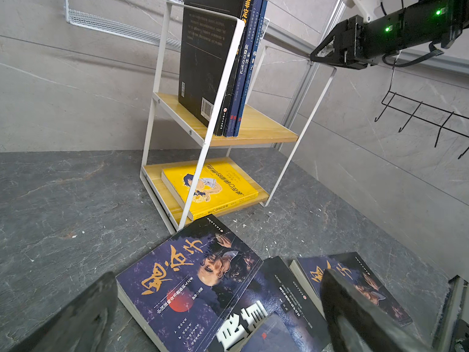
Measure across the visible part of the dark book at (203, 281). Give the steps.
Physical size ~ 21.0 cm
Edge pixels: (143, 329), (248, 247)
Apparent size = sqrt((248 - 143)**2 + (329 - 247)**2) = 133 px
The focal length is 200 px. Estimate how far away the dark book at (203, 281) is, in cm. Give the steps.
Distance from the camera = focal length * physical size / apparent size = 200 * 21.0 / 133 = 31.6 cm
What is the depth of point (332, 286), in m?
0.09
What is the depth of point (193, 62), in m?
0.34
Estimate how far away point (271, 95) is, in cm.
86.6
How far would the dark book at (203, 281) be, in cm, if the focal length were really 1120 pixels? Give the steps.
Distance from the camera = focal length * physical size / apparent size = 1120 * 21.0 / 133 = 176.8 cm
